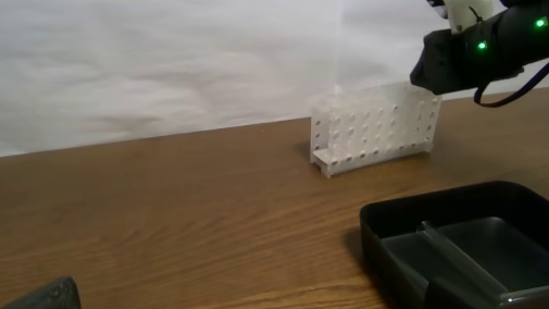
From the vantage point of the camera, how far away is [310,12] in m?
0.59

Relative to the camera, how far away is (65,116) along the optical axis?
564mm

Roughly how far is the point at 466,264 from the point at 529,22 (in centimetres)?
22.0

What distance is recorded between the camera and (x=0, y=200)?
0.45m

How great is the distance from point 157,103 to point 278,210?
307 millimetres

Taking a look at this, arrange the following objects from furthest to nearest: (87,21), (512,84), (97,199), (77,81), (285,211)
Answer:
(512,84) → (77,81) → (87,21) → (97,199) → (285,211)

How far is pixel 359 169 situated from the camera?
1.657 feet

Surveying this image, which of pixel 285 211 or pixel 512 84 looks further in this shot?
pixel 512 84

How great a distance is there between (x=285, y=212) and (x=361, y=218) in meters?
0.11

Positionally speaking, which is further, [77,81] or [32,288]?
[77,81]

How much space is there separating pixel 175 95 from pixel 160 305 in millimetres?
381

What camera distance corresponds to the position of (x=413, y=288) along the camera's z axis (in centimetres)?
27.1

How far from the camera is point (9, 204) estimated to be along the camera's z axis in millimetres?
442

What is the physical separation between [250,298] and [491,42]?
333mm

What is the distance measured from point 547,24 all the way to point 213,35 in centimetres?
41.9

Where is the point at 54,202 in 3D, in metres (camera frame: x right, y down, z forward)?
(-0.292, 0.064, 0.443)

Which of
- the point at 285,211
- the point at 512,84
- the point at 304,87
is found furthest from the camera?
the point at 512,84

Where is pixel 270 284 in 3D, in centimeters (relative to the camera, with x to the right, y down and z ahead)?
(-0.4, 12.1, 32.3)

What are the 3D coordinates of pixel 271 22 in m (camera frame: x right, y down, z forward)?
(-0.006, -0.213, 0.580)

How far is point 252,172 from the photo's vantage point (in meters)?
0.50

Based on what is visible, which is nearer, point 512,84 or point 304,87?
point 304,87

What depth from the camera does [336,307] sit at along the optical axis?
299 mm

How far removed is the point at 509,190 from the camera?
1.262 feet
